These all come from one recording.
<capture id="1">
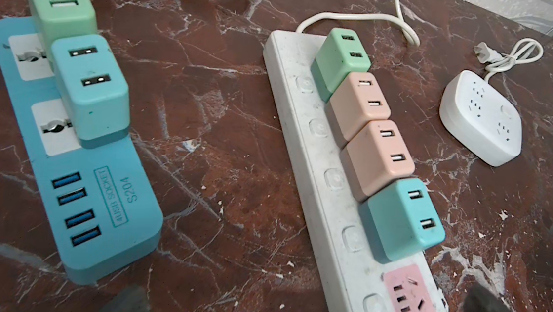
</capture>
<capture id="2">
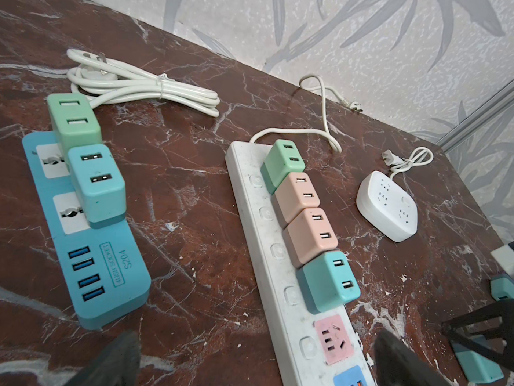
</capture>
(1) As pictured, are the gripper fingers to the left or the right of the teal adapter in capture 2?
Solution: right
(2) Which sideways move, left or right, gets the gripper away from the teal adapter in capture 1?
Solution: right
